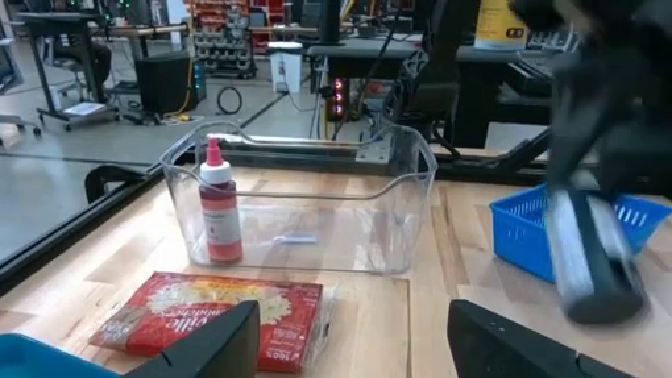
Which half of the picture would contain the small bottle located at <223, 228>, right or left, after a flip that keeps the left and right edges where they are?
Left

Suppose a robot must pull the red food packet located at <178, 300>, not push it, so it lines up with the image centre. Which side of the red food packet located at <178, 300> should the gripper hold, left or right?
Right

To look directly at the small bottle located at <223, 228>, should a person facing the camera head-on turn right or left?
Right

